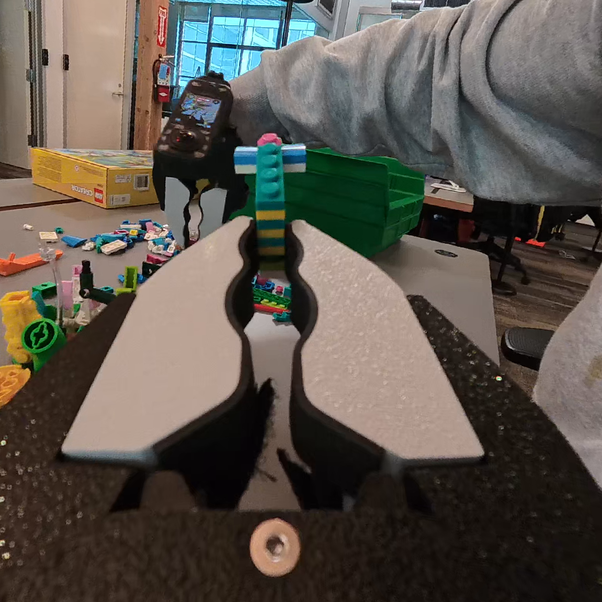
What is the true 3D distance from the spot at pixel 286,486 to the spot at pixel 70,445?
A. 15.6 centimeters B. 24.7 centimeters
A
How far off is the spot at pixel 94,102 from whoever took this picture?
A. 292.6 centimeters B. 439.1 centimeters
B
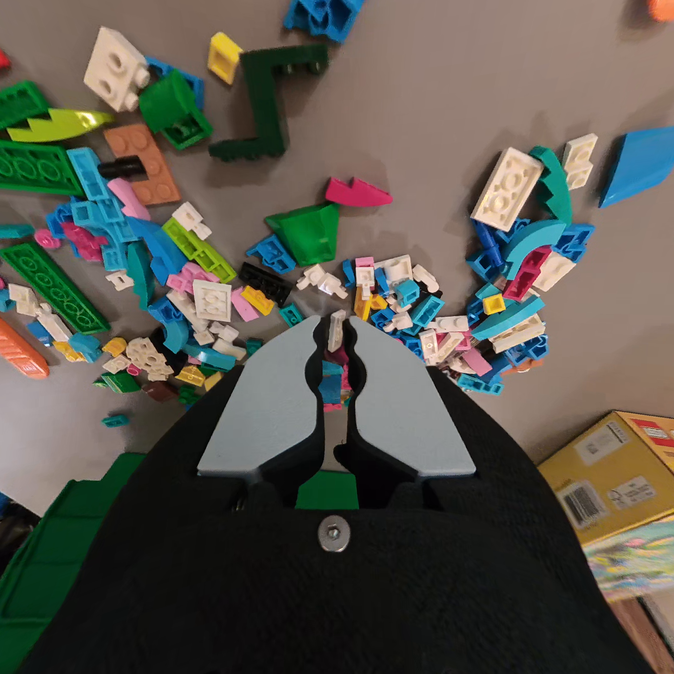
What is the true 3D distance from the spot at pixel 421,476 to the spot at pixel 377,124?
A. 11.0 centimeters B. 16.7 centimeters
A
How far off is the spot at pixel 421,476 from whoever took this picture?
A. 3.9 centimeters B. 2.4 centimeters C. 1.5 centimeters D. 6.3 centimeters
D
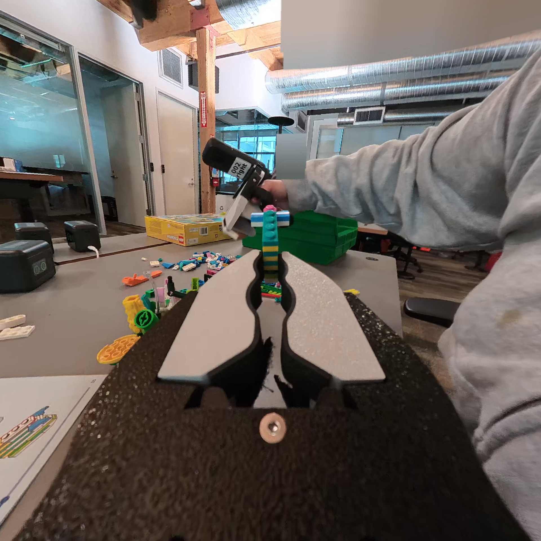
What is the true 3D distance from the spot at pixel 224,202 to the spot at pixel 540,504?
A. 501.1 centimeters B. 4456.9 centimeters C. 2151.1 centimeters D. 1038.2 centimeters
A
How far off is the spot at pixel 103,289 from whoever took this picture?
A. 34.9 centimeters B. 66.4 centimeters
A
